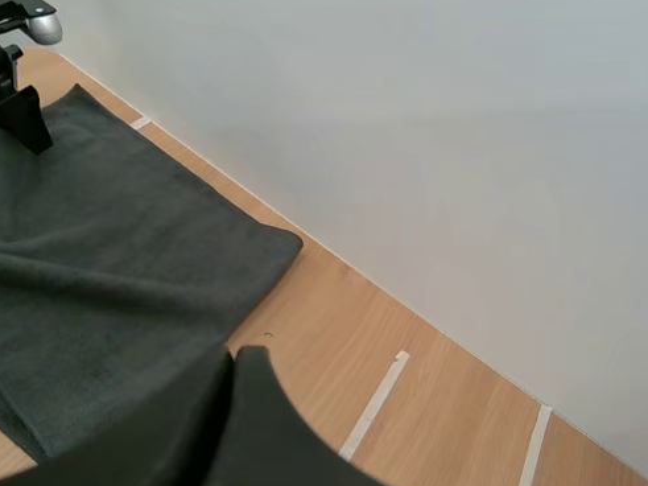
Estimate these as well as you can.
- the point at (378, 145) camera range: 0.52 m
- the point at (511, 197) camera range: 0.47 m
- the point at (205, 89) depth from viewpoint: 0.60 m
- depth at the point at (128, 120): 0.66 m
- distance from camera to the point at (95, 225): 0.54 m
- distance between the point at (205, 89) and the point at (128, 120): 0.14 m
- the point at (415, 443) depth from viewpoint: 0.51 m
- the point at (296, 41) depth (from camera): 0.50 m
